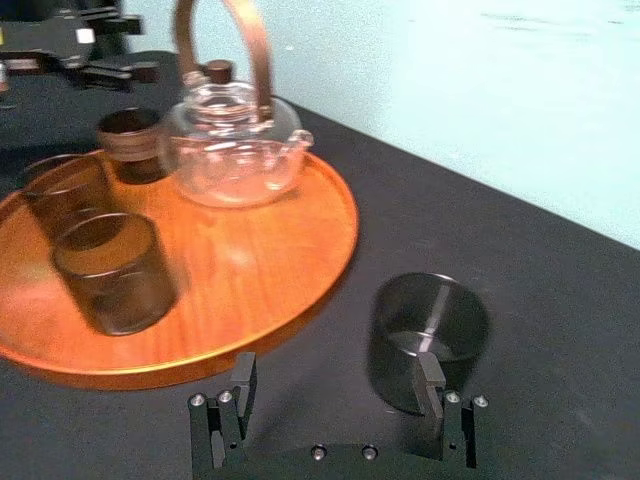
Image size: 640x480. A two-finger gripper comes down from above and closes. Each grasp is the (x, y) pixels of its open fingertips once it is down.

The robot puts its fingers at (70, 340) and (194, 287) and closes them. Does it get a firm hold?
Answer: No

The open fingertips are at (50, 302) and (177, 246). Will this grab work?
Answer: Yes

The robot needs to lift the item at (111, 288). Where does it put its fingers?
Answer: [[51, 301], [180, 251]]

